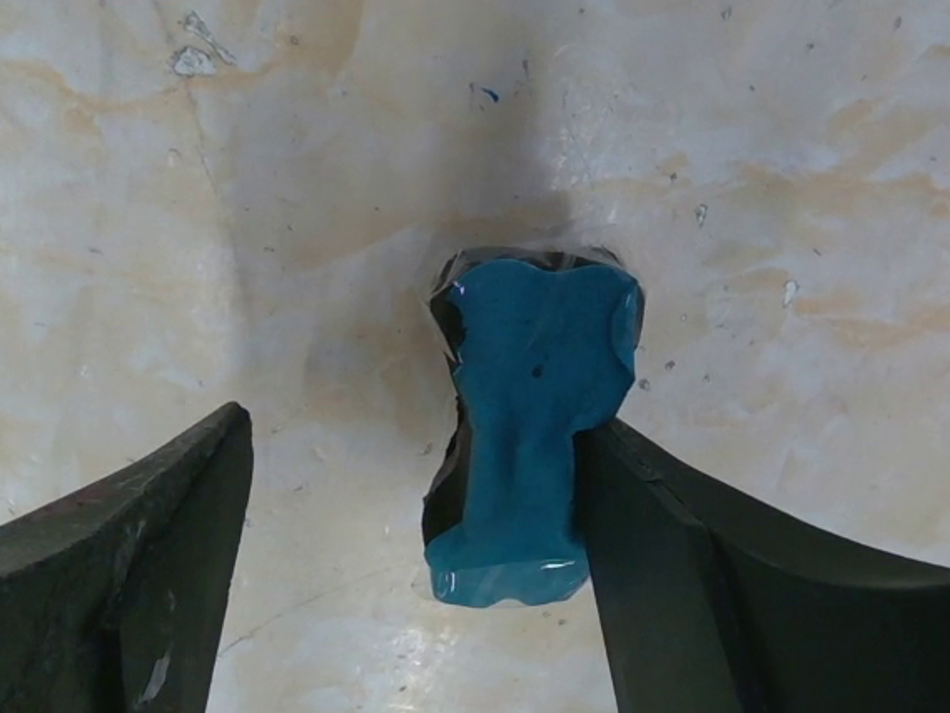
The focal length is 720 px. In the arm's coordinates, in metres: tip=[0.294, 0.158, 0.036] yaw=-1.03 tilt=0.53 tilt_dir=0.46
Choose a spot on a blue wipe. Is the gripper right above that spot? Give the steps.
Blue wipe: pixel (543, 374)
Spot straight below the gripper: (415, 371)
Offset right in the picture: about 0.023 m
Offset up in the picture: about 0.014 m
Picture right, in the arm's axes = (cos(yaw), sin(yaw)) = (cos(-1.03), sin(-1.03)) = (0.515, -0.857)
Picture up, in the arm's axes = (-sin(yaw), cos(yaw)) = (0.857, 0.515)
Move = offset right * picture right + offset up * picture up = 0.023 * (0.515, -0.857) + 0.014 * (0.857, 0.515) = (0.024, -0.013) m
Target = tip + move = (0.294, 0.158) + (0.024, -0.013) = (0.318, 0.145) m
Length of the move = sqrt(0.024^2 + (-0.013)^2) = 0.027 m
Lined up (within 0.02 m)? 0.027 >= 0.02, so no
